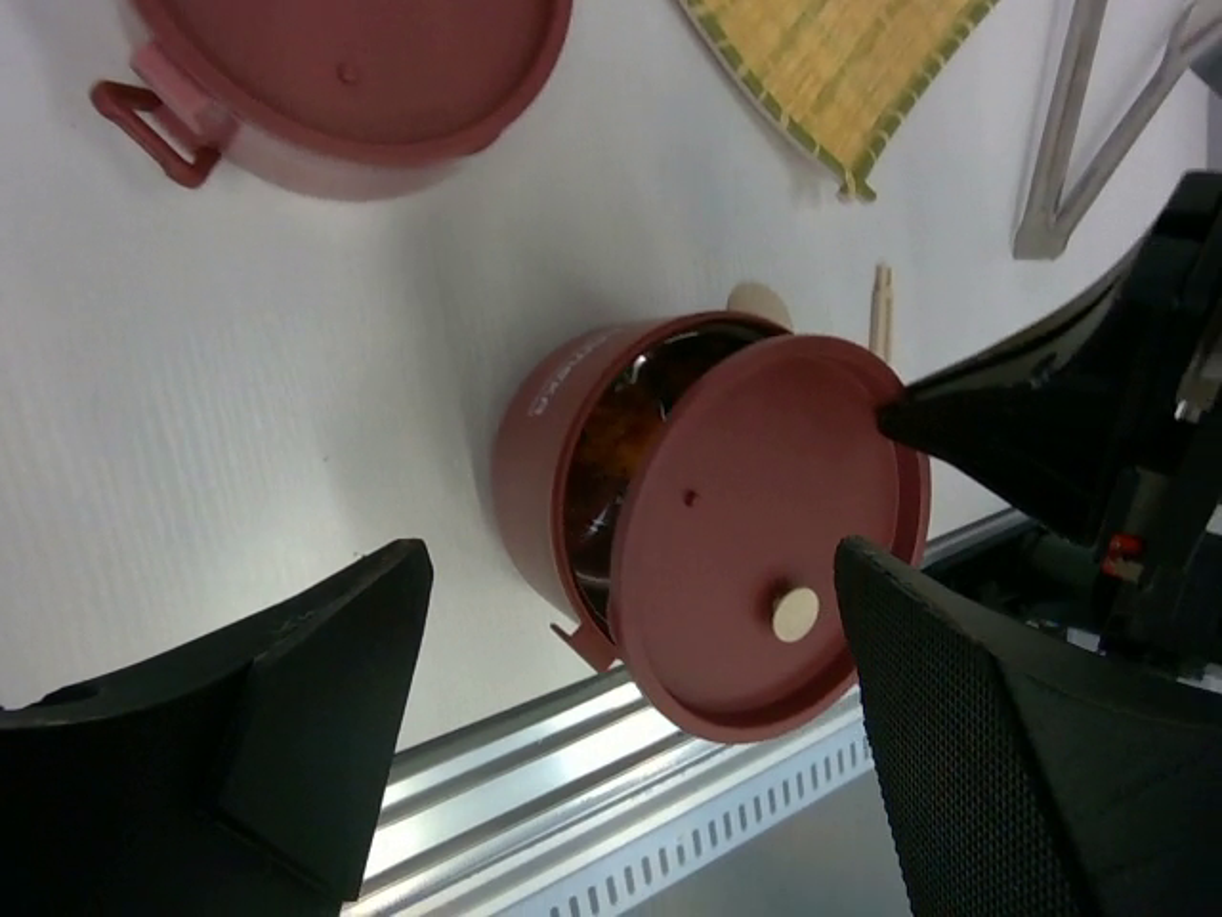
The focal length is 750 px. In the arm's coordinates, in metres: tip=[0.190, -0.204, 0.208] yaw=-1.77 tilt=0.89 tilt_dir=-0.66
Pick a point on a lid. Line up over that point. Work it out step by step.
Lid: pixel (770, 467)
Going straight down, the gripper lands at: (407, 464)
Error right in the image ~ 0.097 m
Error up in the image ~ 0.005 m
Image right, in the arm's axes = (cos(yaw), sin(yaw)) = (cos(-1.77), sin(-1.77)) = (-0.198, -0.980)
Image up, in the arm's axes = (-sin(yaw), cos(yaw)) = (0.980, -0.198)
Move = error right * image right + error up * image up = 0.097 * (-0.198, -0.980) + 0.005 * (0.980, -0.198) = (-0.014, -0.096) m
Target = tip + move = (0.190, -0.204) + (-0.014, -0.096) = (0.176, -0.300) m
Length of the move = sqrt((-0.014)**2 + (-0.096)**2) = 0.097 m
Lined up before the move (within 0.02 m)? 0.097 >= 0.02, so no
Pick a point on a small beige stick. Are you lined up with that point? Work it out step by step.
Small beige stick: pixel (884, 295)
Going straight down, the gripper lands at: (407, 464)
Error right in the image ~ 0.280 m
Error up in the image ~ 0.086 m
Image right, in the arm's axes = (cos(yaw), sin(yaw)) = (cos(-1.77), sin(-1.77)) = (-0.198, -0.980)
Image up, in the arm's axes = (-sin(yaw), cos(yaw)) = (0.980, -0.198)
Move = error right * image right + error up * image up = 0.280 * (-0.198, -0.980) + 0.086 * (0.980, -0.198) = (0.029, -0.291) m
Target = tip + move = (0.190, -0.204) + (0.029, -0.291) = (0.219, -0.495) m
Length of the move = sqrt(0.029**2 + (-0.291)**2) = 0.292 m
Lined up (within 0.02 m)? 0.292 >= 0.02, so no
